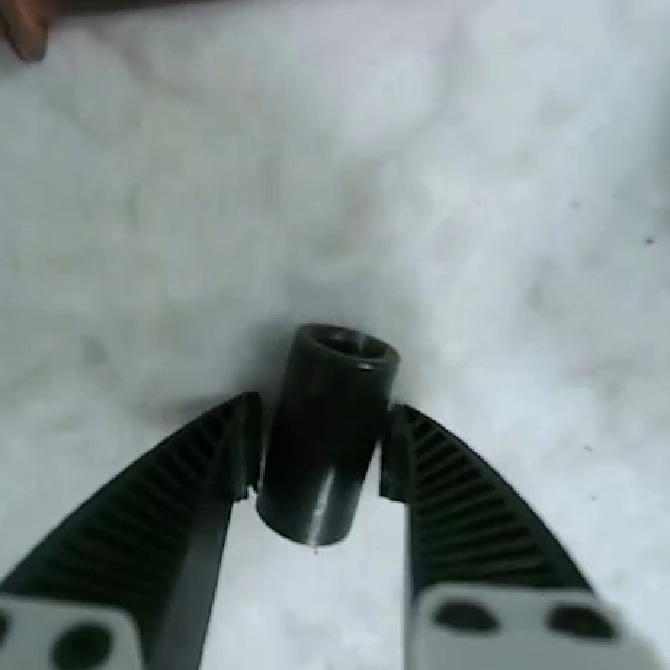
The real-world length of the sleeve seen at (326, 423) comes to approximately 4.1 cm.
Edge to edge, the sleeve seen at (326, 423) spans 2.0 cm.
